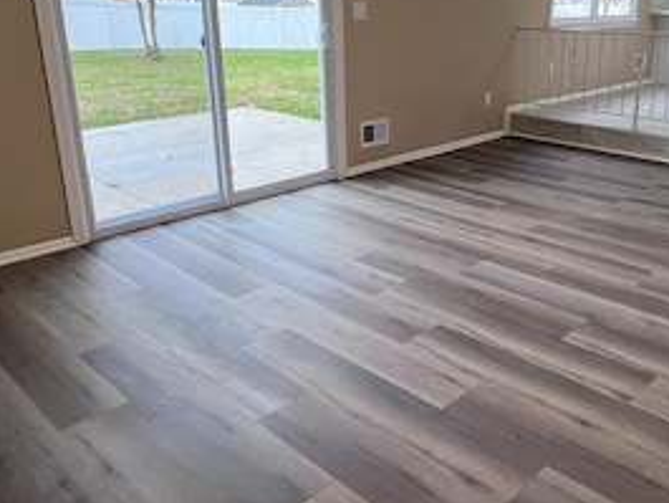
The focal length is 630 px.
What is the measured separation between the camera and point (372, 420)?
2035mm

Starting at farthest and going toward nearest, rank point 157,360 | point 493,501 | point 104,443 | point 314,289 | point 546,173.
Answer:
point 546,173
point 314,289
point 157,360
point 104,443
point 493,501

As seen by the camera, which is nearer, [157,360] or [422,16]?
[157,360]

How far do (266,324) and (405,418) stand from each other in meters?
0.81

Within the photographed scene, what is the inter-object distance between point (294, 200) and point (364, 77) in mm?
1117

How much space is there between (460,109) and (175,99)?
259 cm

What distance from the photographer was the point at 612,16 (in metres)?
6.70

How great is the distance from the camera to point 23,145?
324 centimetres

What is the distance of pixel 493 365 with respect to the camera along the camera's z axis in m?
2.28

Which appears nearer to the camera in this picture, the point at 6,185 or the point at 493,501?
the point at 493,501

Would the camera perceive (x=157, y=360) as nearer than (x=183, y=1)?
Yes

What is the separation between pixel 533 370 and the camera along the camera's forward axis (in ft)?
7.35

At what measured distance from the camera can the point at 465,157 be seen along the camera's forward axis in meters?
5.13

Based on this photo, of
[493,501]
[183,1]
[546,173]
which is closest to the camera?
[493,501]

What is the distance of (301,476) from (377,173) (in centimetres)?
318

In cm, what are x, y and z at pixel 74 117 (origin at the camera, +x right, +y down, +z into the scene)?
(-130, -69, 333)

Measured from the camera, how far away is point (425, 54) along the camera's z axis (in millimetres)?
4899

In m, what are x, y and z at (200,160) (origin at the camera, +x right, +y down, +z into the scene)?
(-0.89, -0.64, 4.43)

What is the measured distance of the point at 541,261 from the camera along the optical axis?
312 cm

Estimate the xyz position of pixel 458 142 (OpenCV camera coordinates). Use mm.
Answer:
(1126, -978, 5459)

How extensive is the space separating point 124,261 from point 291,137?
84.3 inches

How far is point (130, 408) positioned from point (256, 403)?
0.41m

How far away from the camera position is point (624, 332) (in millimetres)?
2444
